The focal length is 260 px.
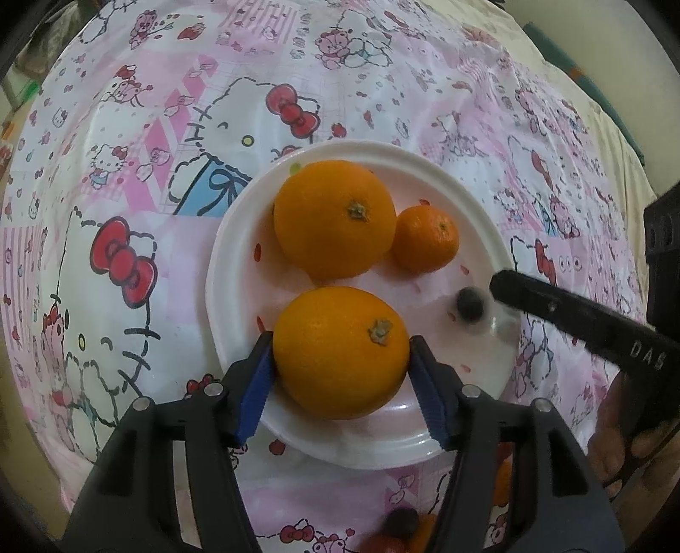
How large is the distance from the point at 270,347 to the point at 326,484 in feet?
0.299

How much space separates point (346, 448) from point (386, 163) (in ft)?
0.569

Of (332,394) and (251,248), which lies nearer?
(332,394)

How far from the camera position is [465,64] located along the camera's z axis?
268 millimetres

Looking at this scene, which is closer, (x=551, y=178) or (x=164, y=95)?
(x=164, y=95)

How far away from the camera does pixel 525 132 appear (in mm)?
266

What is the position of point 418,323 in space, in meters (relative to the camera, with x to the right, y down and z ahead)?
(0.049, 0.032, 0.162)

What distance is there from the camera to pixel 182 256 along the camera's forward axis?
11.7 centimetres

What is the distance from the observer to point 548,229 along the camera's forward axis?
0.738ft

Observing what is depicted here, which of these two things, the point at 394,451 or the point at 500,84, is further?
the point at 500,84

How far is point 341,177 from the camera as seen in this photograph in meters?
0.113

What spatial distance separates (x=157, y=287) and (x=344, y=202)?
0.317 feet

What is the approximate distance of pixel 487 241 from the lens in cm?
17.4

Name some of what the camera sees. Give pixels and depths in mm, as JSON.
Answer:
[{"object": "white plate", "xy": [238, 251], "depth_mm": 121}, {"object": "small mandarin", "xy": [426, 238], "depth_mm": 144}, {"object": "large orange", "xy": [340, 351], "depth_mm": 89}]

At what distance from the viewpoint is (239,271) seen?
4.75 inches

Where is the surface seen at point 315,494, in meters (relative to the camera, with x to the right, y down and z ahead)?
(-0.014, 0.125, 0.108)

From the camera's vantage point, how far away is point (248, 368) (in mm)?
86

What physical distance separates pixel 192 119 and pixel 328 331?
0.168 m
